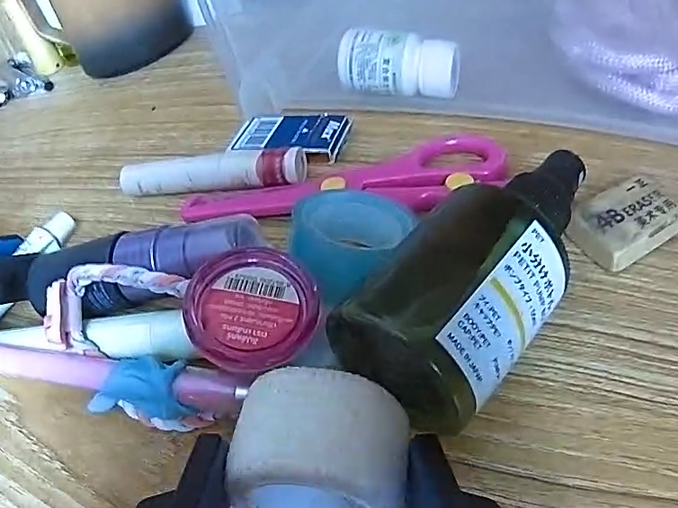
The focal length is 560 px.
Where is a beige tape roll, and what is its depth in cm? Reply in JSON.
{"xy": [317, 451], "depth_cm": 10.0}
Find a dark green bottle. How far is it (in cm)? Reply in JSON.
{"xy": [458, 307], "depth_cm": 11.1}
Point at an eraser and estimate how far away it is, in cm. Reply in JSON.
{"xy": [629, 221], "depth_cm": 15.2}
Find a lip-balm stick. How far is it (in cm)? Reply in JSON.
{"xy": [215, 170], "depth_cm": 21.5}
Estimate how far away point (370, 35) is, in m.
0.20
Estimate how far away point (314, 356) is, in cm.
13.5
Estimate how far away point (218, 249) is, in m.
0.15
